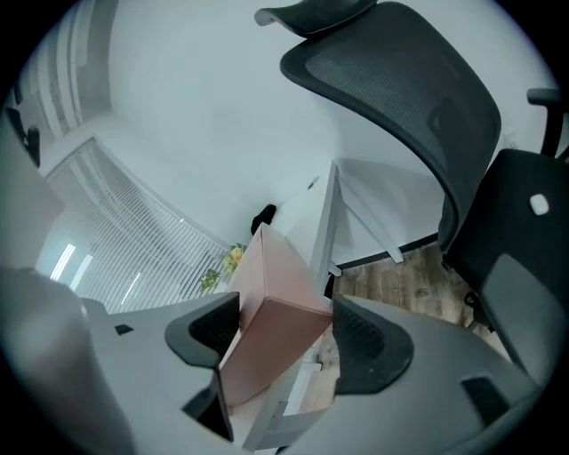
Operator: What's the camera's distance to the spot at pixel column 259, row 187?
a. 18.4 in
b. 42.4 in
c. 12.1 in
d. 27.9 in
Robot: d. 27.9 in
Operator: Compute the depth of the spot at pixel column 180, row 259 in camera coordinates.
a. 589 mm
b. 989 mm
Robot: a. 589 mm
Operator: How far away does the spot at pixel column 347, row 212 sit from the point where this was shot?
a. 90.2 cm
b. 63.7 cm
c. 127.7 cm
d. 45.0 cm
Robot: b. 63.7 cm
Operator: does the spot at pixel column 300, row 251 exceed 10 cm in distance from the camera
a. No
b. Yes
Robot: b. Yes
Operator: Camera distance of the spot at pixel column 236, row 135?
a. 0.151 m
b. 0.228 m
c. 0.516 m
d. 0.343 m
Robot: c. 0.516 m
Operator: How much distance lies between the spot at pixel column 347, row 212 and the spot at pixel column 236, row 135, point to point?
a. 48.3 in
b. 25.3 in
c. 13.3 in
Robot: b. 25.3 in
